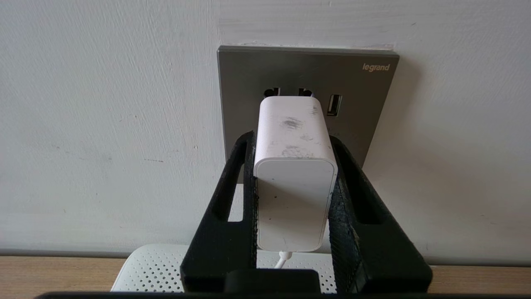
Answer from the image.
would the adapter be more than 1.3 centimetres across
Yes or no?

Yes

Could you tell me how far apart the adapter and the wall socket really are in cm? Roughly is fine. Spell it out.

Six centimetres

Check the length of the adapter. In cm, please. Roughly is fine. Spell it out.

Seven centimetres

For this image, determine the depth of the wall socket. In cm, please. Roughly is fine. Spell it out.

Thirteen centimetres

